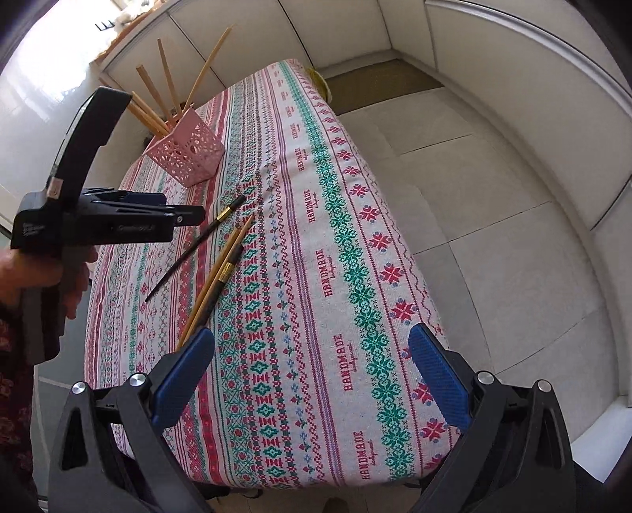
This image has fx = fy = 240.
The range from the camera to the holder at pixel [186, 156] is 0.28 metres.
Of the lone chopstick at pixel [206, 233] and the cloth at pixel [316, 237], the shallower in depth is the cloth.
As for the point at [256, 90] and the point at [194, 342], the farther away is the point at [256, 90].
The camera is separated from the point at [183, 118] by 0.26 metres.
